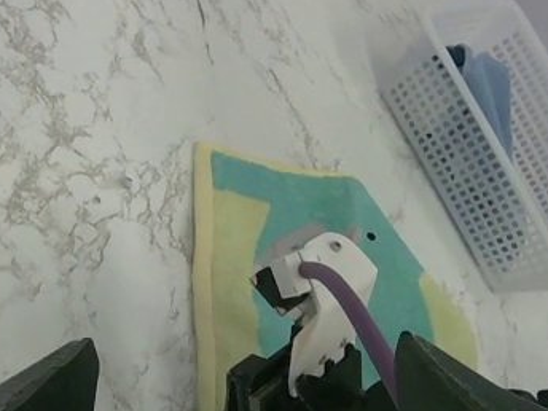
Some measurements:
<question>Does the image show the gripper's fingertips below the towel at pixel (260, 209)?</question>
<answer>Yes.</answer>
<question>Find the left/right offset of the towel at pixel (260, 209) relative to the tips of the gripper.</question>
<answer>1.1 centimeters to the right to line up with the towel at pixel (260, 209).</answer>
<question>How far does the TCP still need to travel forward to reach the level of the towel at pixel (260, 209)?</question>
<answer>About 30.3 centimeters along the axis.</answer>
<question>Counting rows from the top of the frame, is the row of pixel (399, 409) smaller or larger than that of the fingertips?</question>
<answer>The row number is larger for pixel (399, 409).</answer>
